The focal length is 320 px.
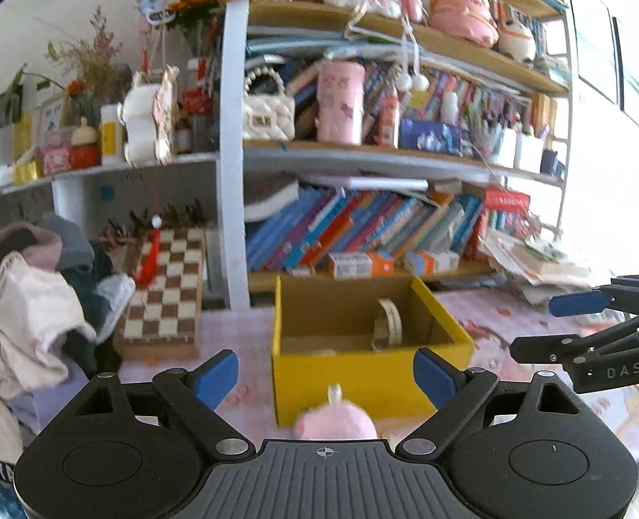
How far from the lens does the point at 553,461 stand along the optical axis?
40 mm

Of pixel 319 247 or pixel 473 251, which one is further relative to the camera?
pixel 473 251

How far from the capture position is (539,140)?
0.67 m

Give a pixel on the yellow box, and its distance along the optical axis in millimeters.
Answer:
(369, 378), 338 millimeters

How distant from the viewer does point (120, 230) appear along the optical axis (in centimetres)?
70.0

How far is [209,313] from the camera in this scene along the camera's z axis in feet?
2.00

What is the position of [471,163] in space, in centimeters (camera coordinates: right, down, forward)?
(35.5, -23.1, 66.7)

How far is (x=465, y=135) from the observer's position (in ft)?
2.20

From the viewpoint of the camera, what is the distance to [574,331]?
1.815 feet

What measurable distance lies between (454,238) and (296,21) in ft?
2.20

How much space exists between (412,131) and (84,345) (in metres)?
0.73

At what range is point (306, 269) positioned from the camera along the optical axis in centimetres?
71.9

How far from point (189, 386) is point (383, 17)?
0.69 metres

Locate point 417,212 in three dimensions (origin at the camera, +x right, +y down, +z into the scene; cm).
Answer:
(24.0, -11.8, 75.7)

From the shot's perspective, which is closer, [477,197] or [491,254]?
[491,254]

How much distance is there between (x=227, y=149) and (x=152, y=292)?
11.11 inches

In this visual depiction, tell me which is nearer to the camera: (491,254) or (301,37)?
(301,37)

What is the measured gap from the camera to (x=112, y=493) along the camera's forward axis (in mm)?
36
